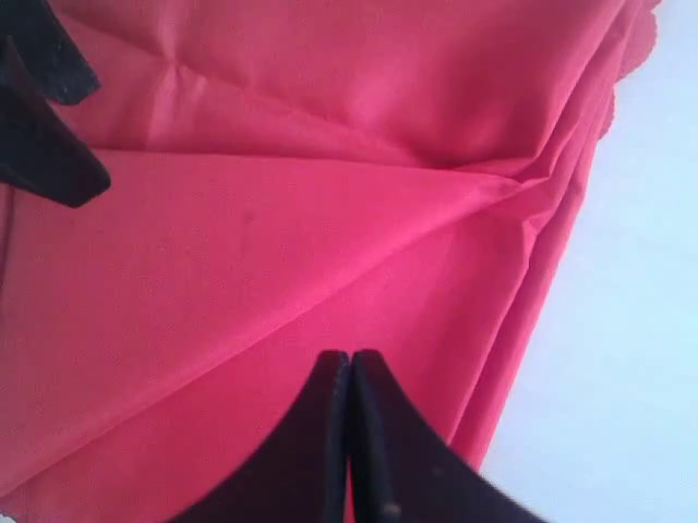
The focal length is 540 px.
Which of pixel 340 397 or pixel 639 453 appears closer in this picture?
pixel 340 397

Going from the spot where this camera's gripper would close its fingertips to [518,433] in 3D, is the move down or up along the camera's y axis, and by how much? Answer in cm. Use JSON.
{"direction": "down", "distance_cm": 6.0}

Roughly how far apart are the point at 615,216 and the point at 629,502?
134 millimetres

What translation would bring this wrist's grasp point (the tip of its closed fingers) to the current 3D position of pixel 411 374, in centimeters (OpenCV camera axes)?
(2.9, 3.0, 13.6)

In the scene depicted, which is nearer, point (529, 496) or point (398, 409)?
point (398, 409)

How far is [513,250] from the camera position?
0.832 ft

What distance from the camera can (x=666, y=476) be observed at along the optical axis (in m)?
0.250

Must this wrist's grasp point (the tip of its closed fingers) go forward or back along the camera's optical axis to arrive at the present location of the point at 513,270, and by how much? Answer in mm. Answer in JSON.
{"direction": "forward", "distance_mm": 132}

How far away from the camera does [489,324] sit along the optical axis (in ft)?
0.826

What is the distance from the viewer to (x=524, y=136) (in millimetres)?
255

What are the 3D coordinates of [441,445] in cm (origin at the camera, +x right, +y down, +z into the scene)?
(1.4, 3.0, 7.9)

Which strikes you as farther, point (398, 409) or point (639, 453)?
point (639, 453)

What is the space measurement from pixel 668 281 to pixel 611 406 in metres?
0.065

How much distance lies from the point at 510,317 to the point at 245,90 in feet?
0.575

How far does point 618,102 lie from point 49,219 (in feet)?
0.938

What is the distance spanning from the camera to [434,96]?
0.269m

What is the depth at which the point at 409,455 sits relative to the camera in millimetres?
76

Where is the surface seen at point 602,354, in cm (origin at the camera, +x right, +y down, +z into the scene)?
(12.2, 5.5, 26.0)

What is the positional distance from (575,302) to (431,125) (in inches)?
4.41

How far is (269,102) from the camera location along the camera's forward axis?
0.278m

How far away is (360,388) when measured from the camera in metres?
0.097

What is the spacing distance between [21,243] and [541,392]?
0.263 m

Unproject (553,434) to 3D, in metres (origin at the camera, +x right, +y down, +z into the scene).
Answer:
(0.099, 0.093, 0.260)

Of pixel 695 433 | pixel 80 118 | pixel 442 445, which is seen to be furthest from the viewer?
pixel 80 118

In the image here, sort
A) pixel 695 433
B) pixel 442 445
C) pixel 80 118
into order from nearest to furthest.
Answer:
pixel 442 445 → pixel 695 433 → pixel 80 118

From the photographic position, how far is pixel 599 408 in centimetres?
25.8

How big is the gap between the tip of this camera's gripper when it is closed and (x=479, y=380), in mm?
151
